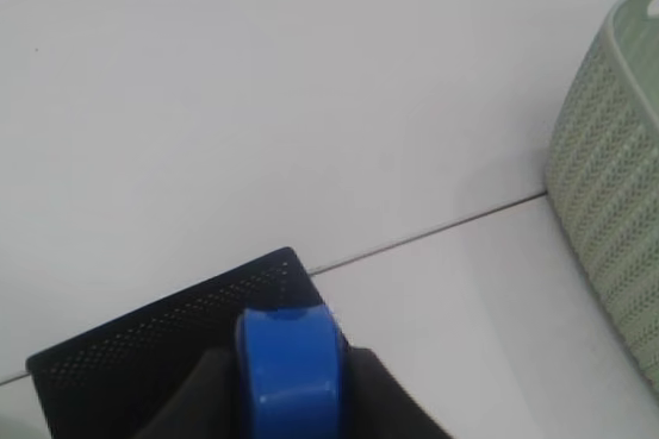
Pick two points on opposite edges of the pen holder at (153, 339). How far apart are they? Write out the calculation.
Actual size ≈ 6.8 cm
Opposite edges: (47, 425), (276, 250)
Size in the image = √((276 − 47)² + (425 − 250)²) = 288 px
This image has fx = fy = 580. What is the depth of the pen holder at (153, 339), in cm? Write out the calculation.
Depth = focal length × actual size ÷ size in the image = 580 × 6.8 ÷ 288 = 13.7 cm
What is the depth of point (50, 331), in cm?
24.9
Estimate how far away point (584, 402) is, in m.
0.249
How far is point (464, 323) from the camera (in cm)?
26.3
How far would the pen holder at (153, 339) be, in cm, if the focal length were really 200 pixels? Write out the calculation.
Depth = focal length × actual size ÷ size in the image = 200 × 6.8 ÷ 288 = 4.7 cm
